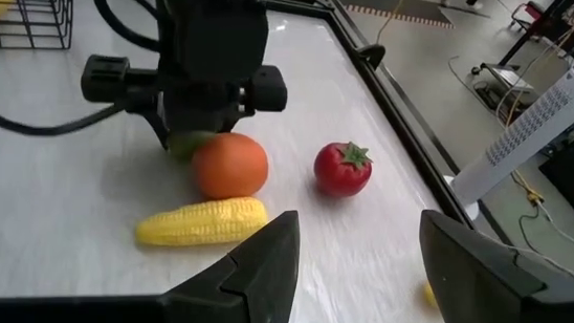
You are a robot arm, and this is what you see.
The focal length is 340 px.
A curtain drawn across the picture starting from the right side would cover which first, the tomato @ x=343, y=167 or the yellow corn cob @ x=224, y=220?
The tomato.
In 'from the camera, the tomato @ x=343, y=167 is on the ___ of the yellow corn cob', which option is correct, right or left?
Right.
